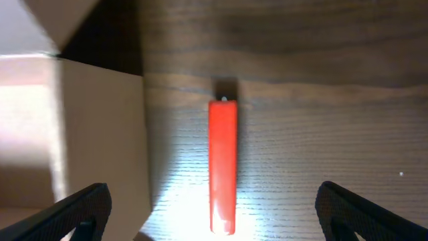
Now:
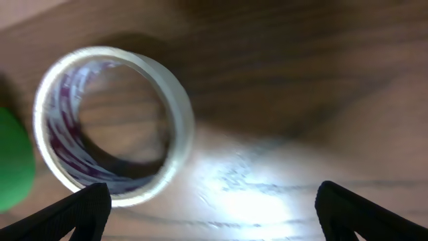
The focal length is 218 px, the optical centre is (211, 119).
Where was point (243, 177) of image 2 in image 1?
out of view
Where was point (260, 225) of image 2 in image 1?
out of view
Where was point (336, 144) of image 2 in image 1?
out of view
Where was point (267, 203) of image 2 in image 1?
out of view
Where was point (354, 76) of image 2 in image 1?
out of view
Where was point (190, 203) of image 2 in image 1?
out of view
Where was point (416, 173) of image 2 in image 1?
out of view
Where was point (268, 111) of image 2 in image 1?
out of view
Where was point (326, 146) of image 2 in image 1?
out of view
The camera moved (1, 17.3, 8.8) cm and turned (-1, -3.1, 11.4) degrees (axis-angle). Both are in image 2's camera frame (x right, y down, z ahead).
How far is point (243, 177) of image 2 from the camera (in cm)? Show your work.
In image 1: out of view, so can't triangulate
Estimated depth ≈ 13.6 cm
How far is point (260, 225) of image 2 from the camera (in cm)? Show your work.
In image 1: out of view, so can't triangulate
Estimated depth ≈ 13.9 cm
